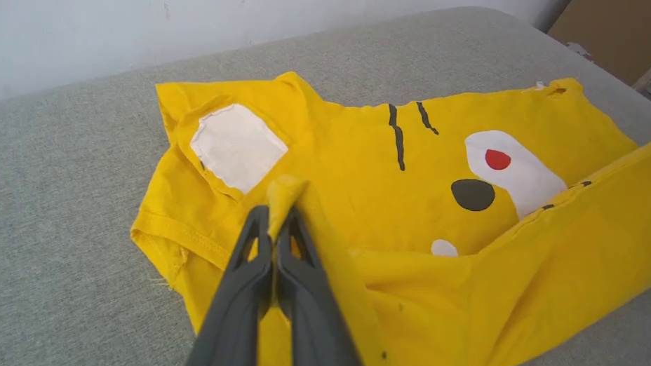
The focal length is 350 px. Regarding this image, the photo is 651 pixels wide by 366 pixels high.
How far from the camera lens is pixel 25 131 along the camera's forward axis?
25.2 centimetres

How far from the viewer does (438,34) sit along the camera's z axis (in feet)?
1.524

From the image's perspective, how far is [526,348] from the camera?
217 millimetres

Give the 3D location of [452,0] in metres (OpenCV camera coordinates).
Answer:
(0.262, -0.379, 0.724)

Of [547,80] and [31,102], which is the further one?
[547,80]

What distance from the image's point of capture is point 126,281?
0.630ft

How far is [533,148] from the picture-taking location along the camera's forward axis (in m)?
0.335

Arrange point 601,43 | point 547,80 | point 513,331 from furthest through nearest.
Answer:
point 601,43 → point 547,80 → point 513,331

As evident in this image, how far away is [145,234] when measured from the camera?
0.202 metres

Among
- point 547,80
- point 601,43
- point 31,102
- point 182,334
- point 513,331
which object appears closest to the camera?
point 182,334

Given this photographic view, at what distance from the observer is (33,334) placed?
0.166 m

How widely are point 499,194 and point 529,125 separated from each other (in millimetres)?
117

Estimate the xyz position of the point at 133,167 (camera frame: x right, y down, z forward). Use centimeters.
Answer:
(-14.2, -1.1, 24.3)

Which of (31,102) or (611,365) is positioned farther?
(31,102)

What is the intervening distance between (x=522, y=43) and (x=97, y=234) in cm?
55.5

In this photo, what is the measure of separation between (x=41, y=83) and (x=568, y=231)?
1.844ft

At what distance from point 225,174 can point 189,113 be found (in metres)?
0.051

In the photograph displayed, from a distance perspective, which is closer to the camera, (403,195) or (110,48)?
(403,195)

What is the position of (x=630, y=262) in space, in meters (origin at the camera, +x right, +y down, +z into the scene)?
(0.212, 0.055, 0.260)

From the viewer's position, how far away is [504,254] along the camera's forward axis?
0.690 ft

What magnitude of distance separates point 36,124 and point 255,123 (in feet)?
0.616

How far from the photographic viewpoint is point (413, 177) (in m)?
0.279

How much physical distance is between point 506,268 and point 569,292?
0.199ft
